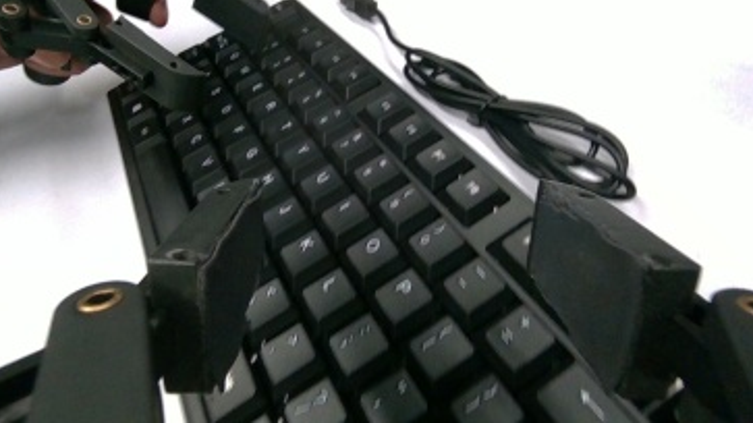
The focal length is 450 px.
<question>For my lab report, what is the width of the key at (374, 173)? (Unit: m) Leave out the unit.</question>
<answer>0.016</answer>
